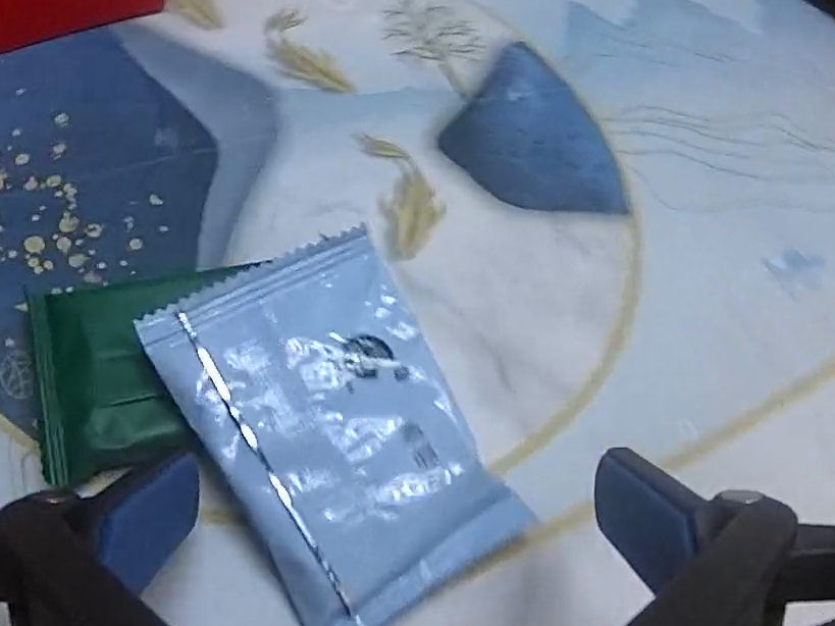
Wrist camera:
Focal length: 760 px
Input: To check whether a tray fits between them, you run a ruler from the light blue packet at pixel (300,367) toward the green packet at pixel (107,404). Which way in the picture does it point, right or left?
Output: Left.
Input: After a horizontal flip of the picture, which one should I tell a viewer is the rightmost, the green packet at pixel (107,404) or the light blue packet at pixel (300,367)?
Output: The green packet.
